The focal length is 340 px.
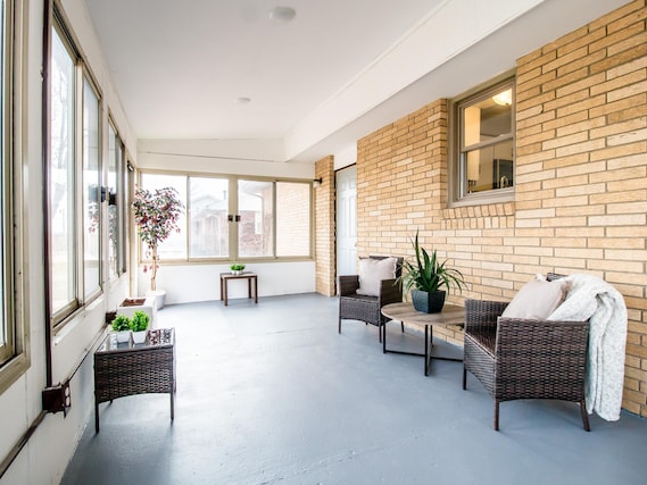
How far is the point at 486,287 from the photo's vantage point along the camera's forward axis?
3335mm

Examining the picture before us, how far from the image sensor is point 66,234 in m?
2.03

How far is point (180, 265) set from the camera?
5.92 metres

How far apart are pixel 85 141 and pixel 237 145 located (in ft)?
13.5

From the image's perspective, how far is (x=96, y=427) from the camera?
202 centimetres

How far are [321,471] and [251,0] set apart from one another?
123 inches

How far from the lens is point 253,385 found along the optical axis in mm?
2661

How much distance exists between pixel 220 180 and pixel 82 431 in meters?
4.92

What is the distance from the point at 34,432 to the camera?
4.15 ft

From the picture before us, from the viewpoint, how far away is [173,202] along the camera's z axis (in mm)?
5291

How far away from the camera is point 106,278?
116 inches

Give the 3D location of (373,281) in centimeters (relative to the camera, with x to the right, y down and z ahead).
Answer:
(59, 46, 409)

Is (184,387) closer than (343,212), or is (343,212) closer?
(184,387)

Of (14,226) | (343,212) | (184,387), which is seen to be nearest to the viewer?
(14,226)

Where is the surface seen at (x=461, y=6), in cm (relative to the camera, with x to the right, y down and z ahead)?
(107, -186, 271)

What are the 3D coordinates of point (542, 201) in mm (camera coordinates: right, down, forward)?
(1760, -330, 2802)

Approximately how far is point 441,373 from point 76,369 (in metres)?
2.68

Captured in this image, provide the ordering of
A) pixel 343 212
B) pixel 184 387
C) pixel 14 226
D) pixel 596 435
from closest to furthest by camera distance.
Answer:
pixel 14 226
pixel 596 435
pixel 184 387
pixel 343 212

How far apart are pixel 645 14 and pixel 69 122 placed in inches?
144

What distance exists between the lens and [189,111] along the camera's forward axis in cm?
463

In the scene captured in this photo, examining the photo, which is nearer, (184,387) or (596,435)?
(596,435)

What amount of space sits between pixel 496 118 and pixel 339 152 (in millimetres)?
3161

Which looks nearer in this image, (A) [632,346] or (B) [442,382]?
(A) [632,346]
